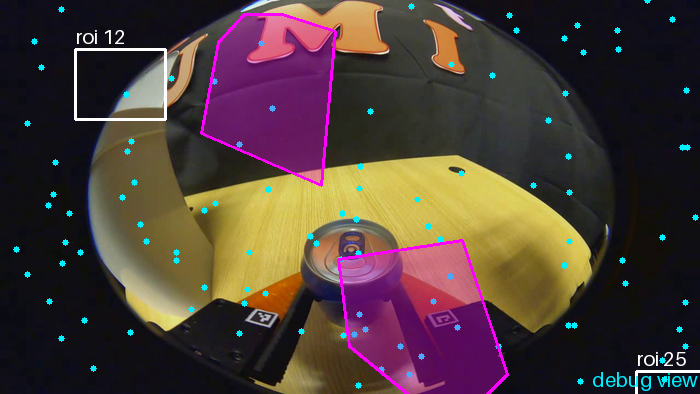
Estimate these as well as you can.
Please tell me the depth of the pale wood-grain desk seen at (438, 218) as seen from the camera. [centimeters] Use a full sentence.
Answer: The depth of the pale wood-grain desk seen at (438, 218) is 29.7 centimetres.
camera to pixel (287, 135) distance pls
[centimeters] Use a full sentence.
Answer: In camera coordinates, pixel (287, 135) has a depth of 44.3 centimetres.
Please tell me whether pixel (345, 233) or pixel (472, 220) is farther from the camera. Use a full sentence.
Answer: Comparing pixel (345, 233) with pixel (472, 220), the object at greater depth is pixel (472, 220).
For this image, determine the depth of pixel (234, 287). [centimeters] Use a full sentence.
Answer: Pixel (234, 287) has a depth from the camera of 19.3 centimetres.
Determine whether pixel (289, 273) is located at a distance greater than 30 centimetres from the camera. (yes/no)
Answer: no
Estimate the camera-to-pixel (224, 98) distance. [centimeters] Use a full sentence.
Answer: Along the camera's viewing axis, pixel (224, 98) is 31.6 centimetres out.
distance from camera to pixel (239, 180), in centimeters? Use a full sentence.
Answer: The estimated depth of pixel (239, 180) from the camera is 49.7 centimetres.
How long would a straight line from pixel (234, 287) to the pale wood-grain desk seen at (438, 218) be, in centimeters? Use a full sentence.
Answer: The distance of pixel (234, 287) from the pale wood-grain desk seen at (438, 218) is about 37.3 centimetres.
